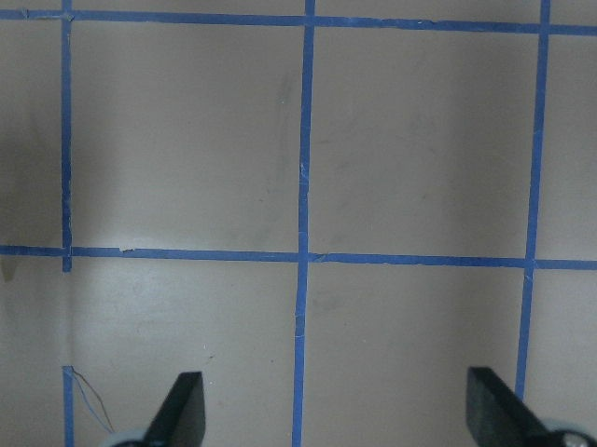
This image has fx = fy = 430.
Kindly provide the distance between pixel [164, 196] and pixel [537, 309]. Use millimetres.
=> Somewhere around 410 millimetres.
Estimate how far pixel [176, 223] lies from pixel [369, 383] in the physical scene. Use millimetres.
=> Roughly 266 millimetres in a straight line.
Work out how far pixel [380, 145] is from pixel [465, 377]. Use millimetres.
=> That's roughly 265 millimetres.
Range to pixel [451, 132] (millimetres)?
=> It's 443 millimetres away.
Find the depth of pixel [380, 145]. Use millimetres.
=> Roughly 444 millimetres from the viewpoint.
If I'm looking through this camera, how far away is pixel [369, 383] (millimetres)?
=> Maybe 466 millimetres.
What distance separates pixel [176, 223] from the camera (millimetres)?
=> The depth is 450 millimetres.
